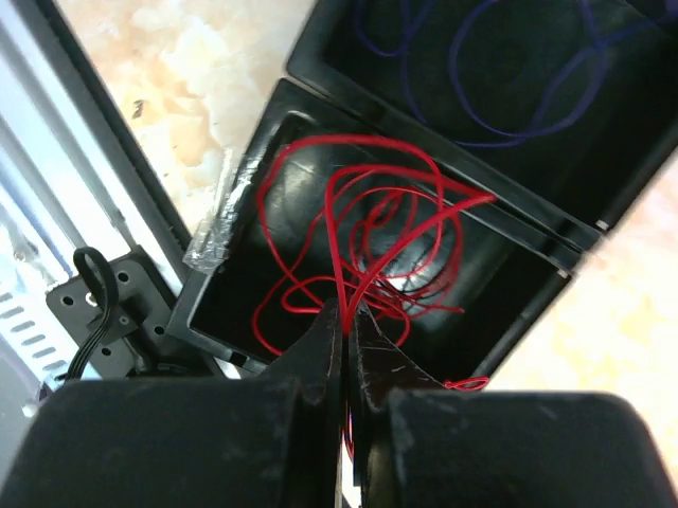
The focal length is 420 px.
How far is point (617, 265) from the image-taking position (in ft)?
0.834

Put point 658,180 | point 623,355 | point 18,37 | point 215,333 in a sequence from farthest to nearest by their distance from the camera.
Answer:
point 623,355
point 658,180
point 18,37
point 215,333

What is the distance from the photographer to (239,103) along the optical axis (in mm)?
220

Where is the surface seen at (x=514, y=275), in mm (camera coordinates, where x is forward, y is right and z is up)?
(235, 97, -12)

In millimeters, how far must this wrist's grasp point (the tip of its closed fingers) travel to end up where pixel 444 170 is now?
63

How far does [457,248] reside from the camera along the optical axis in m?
0.245

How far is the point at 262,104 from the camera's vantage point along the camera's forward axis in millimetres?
220

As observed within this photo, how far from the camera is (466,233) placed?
0.795 feet

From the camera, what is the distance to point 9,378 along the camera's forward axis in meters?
0.279

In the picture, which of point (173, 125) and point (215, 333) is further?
point (173, 125)

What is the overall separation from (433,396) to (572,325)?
0.279m

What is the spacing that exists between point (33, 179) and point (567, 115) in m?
0.298

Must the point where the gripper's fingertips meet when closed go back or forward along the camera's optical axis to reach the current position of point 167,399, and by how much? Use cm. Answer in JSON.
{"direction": "back", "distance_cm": 11.6}

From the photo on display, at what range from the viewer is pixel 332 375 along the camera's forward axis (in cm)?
8.1

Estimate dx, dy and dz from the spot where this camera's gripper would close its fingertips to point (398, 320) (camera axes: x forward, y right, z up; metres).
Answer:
(0.112, 0.033, -0.022)

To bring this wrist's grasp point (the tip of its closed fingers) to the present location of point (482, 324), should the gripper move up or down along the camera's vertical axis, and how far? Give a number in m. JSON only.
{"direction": "down", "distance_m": 0.022}

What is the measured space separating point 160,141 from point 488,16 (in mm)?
184

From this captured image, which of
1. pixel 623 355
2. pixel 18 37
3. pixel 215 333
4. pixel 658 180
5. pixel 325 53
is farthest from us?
pixel 623 355

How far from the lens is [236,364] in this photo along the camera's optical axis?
0.191 meters

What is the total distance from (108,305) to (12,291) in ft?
0.204

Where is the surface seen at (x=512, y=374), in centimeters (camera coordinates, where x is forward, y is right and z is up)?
(28.4, 11.6, -8.2)

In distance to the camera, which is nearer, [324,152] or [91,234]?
[324,152]

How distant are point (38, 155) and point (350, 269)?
0.186 metres

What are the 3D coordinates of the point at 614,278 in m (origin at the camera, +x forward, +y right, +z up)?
(0.258, 0.170, -0.015)

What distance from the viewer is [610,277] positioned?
10.13 inches

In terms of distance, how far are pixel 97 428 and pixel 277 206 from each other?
0.685 ft

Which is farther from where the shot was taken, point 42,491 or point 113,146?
point 113,146
